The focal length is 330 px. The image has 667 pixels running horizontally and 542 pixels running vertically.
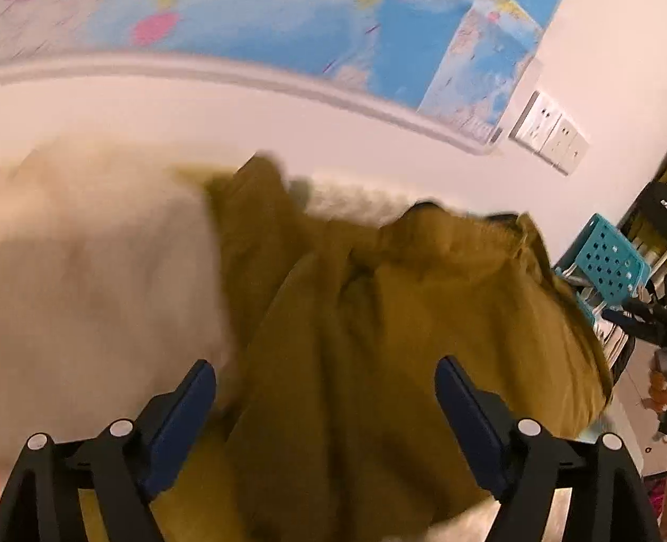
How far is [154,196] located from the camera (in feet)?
0.617

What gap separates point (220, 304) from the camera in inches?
6.87

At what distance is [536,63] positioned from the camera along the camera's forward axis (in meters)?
0.298

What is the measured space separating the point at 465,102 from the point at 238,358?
35.9 cm

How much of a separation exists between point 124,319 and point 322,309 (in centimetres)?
11.5

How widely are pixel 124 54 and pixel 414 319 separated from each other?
0.309 metres

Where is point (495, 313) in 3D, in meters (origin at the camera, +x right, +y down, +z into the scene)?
(0.132, 0.034, 0.240)

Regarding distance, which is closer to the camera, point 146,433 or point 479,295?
point 146,433

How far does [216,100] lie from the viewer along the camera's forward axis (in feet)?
0.804

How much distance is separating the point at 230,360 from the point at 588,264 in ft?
3.199

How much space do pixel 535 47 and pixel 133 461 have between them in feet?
1.649

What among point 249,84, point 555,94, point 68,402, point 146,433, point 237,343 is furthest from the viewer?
point 555,94

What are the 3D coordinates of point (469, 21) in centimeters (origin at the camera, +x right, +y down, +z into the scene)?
(14.5, -26.1, 24.3)

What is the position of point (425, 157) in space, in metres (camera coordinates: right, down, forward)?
(0.115, -0.141, 0.374)

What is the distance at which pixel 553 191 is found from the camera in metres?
0.523

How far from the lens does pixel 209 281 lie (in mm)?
176

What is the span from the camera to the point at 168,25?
0.176 metres

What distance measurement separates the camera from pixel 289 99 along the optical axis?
0.269m

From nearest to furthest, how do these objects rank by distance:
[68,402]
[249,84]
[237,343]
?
[68,402] → [237,343] → [249,84]

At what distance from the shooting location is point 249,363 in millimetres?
171

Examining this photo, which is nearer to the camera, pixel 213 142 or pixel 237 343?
pixel 237 343

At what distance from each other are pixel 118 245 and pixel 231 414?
0.373ft

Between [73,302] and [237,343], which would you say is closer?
[73,302]
